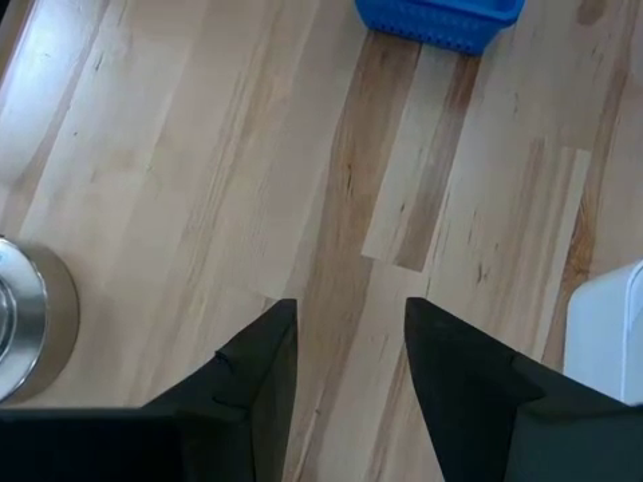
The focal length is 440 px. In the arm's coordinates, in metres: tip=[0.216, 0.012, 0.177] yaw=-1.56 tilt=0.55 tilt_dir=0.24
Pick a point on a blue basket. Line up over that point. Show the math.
Blue basket: pixel (452, 24)
Going straight down, the gripper lands at: (371, 323)
Gap right in the picture ≈ 0.057 m
Gap up in the picture ≈ 0.192 m
Picture right, in the arm's axes = (cos(yaw), sin(yaw)) = (cos(-1.56), sin(-1.56)) = (0.011, -1.000)
Picture up, in the arm's axes = (-sin(yaw), cos(yaw)) = (1.000, 0.011)
Move = gap right × picture right + gap up × picture up = 0.057 × (0.011, -1.000) + 0.192 × (1.000, 0.011) = (0.193, -0.055) m
Goal = tip + move = (0.216, 0.012) + (0.193, -0.055) = (0.409, -0.043) m
Distance to move = √(0.193² + (-0.055)²) = 0.201 m
Already lined up (within 0.02 m)? 0.201 ≥ 0.02, so no
